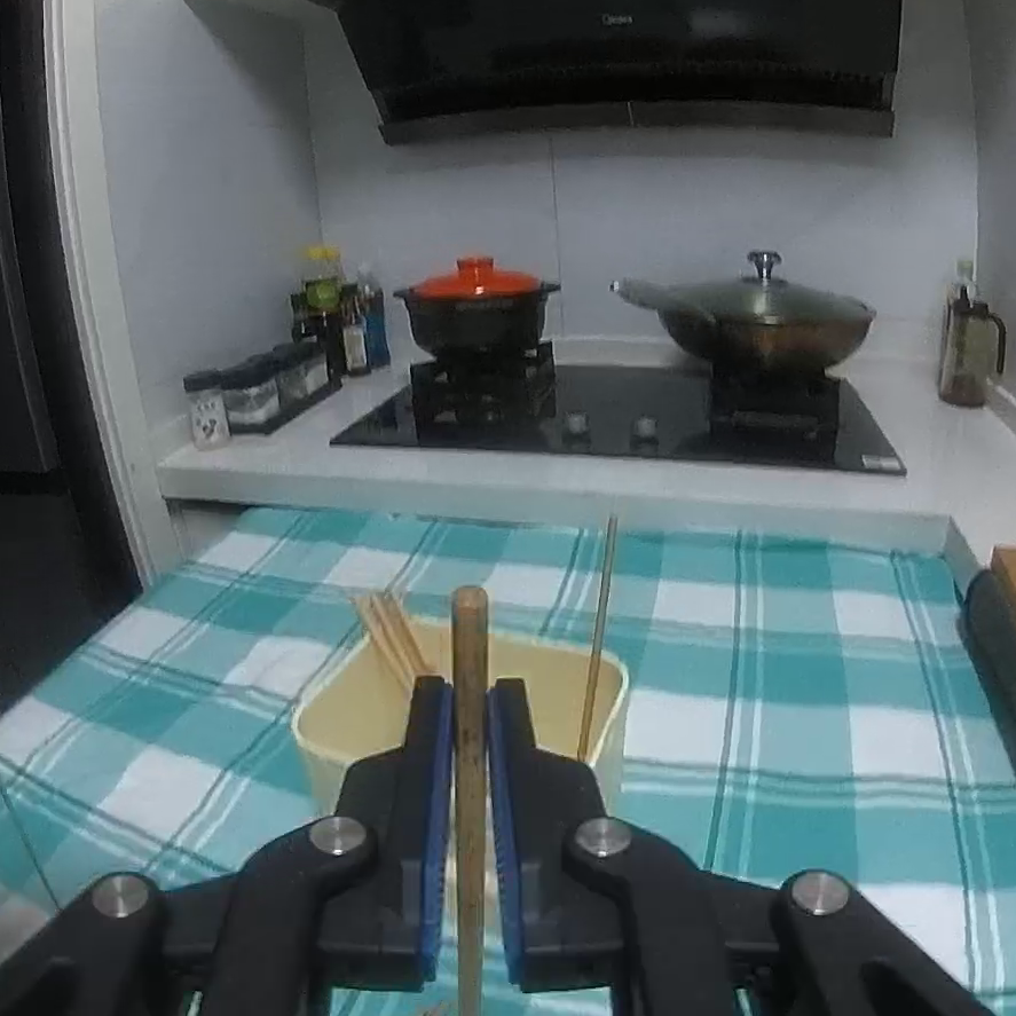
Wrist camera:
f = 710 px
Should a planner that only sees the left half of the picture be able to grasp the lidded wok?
no

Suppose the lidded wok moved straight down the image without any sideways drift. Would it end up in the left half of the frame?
no

